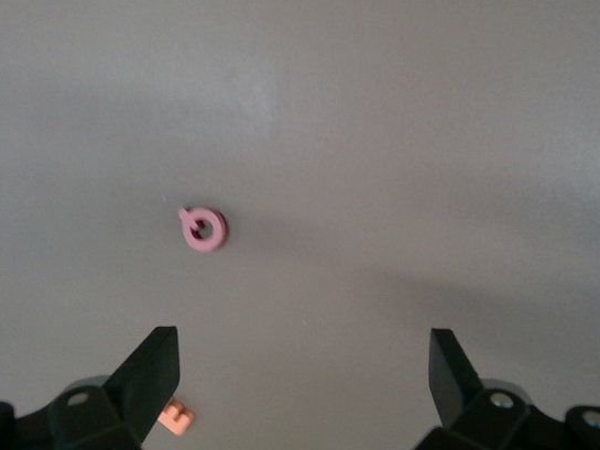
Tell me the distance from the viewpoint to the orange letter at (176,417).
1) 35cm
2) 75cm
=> 1) 35cm
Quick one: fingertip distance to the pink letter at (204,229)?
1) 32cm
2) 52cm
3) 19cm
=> 3) 19cm
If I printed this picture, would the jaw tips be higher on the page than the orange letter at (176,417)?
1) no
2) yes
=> 2) yes
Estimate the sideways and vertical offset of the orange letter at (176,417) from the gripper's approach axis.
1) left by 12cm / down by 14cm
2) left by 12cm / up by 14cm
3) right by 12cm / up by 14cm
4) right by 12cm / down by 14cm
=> 1) left by 12cm / down by 14cm
